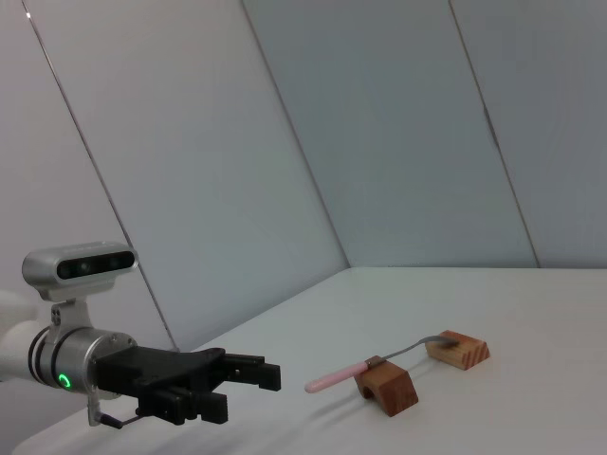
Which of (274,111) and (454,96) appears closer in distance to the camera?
(454,96)

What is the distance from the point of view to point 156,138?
92.4cm

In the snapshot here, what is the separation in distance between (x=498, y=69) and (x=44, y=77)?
639 millimetres

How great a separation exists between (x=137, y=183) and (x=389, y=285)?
1.391ft

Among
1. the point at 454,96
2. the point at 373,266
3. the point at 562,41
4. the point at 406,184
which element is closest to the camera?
the point at 562,41

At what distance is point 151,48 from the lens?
3.032 feet

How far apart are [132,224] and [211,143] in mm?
187

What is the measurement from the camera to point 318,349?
0.71m

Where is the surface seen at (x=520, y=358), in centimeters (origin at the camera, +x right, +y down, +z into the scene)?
(18.3, 11.3, 50.4)

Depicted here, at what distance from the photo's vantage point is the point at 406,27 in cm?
71.5

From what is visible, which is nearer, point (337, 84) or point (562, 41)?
point (562, 41)

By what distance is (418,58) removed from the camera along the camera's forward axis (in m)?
0.72

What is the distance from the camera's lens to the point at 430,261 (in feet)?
2.84

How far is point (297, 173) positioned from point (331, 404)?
0.55 meters

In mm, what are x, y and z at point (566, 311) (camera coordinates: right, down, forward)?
(249, 80, 561)

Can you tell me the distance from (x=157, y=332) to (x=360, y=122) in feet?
1.50

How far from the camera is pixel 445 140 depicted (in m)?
0.74

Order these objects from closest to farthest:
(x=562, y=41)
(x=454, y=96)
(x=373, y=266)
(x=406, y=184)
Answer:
(x=562, y=41)
(x=454, y=96)
(x=406, y=184)
(x=373, y=266)

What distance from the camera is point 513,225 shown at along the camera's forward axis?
0.71 meters

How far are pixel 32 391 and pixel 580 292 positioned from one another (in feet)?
2.41

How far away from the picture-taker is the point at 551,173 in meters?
0.64

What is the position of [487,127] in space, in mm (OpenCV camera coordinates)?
(209, -119, 679)

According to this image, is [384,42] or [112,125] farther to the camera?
[112,125]
